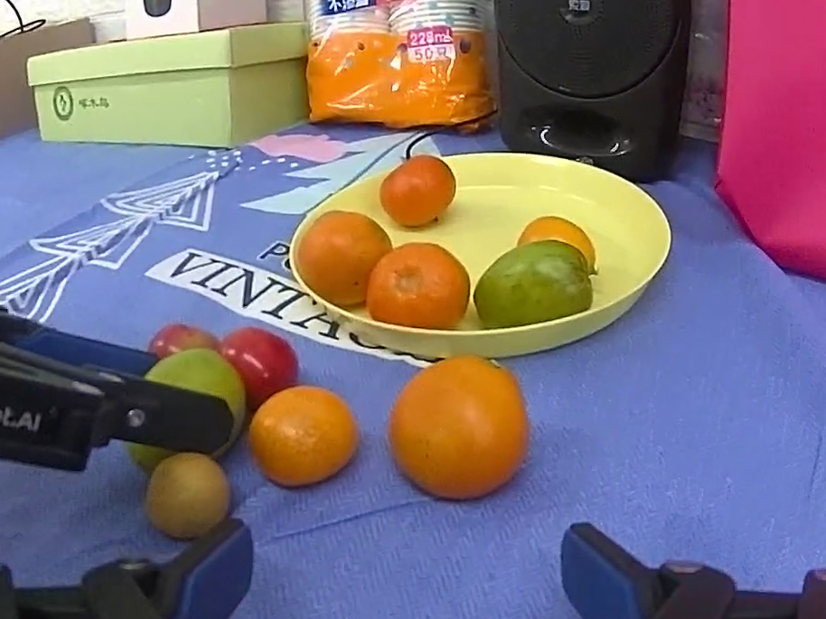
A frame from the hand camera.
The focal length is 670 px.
Suppose the image is rotated 180 degrees. Which of the tangerine near column 459, row 418 or the green fruit near column 539, row 279 would end up nearer the top edge?

The tangerine

Which is safer from a crop that removes the top part of the photo, the tangerine near column 459, row 418 or the green fruit near column 539, row 279?

The tangerine

